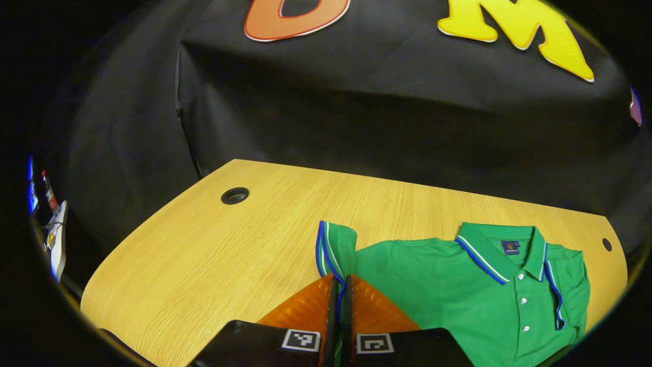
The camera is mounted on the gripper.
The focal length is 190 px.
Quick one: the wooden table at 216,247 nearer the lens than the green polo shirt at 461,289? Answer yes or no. No.
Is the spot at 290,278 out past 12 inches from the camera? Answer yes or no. No.
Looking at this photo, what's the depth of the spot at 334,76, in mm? 310
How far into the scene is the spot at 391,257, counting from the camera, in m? 0.184
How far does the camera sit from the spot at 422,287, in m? 0.144
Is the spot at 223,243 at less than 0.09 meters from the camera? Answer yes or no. No.
